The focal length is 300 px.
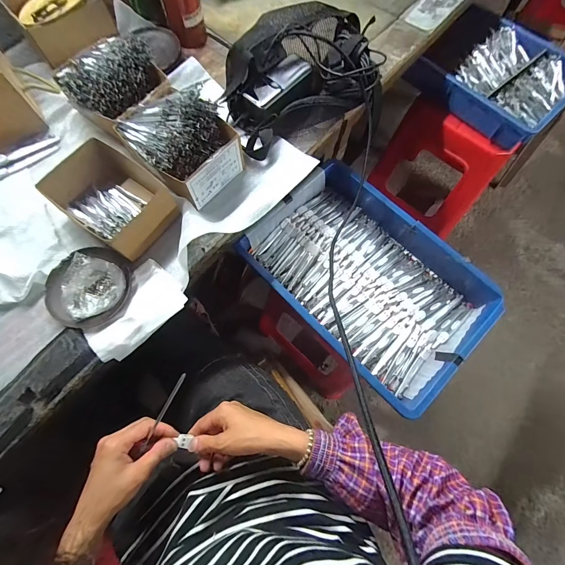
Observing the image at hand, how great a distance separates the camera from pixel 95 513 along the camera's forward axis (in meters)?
0.313

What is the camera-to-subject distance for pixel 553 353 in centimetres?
104.7

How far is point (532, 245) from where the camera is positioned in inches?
44.39

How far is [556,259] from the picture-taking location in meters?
1.116

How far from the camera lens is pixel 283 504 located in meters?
0.368

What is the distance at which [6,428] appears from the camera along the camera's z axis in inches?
14.57

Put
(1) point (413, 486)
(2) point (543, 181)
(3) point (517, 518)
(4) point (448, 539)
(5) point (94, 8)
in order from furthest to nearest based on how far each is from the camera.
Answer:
(2) point (543, 181)
(3) point (517, 518)
(5) point (94, 8)
(1) point (413, 486)
(4) point (448, 539)

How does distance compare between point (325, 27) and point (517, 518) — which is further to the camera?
point (517, 518)

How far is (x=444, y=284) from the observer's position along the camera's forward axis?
601 millimetres

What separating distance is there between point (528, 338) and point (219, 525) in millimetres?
1182

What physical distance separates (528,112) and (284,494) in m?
0.929

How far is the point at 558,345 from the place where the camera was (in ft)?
3.425

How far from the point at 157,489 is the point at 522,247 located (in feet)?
4.406

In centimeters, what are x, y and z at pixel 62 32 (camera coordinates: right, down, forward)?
(-41.1, -46.8, 56.4)

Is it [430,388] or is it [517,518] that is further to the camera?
[517,518]

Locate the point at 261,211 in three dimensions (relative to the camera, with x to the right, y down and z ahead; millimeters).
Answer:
(-34, -115, 485)

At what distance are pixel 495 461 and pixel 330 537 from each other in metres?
0.862

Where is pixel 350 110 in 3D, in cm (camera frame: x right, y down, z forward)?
(12.4, -31.4, 55.1)

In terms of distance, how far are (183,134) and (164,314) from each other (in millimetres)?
264

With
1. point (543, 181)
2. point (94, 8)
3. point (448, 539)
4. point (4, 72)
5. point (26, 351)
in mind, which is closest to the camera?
point (448, 539)

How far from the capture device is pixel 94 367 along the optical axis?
413mm

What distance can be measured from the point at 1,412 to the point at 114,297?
187 mm

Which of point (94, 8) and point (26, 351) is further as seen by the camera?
point (94, 8)
